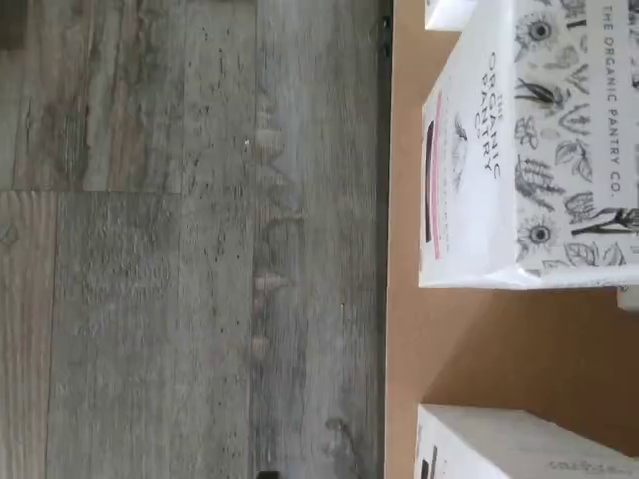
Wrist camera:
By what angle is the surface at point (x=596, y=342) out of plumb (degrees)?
86°

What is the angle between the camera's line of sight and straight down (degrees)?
7°

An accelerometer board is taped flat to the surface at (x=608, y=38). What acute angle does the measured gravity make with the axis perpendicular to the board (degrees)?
6°

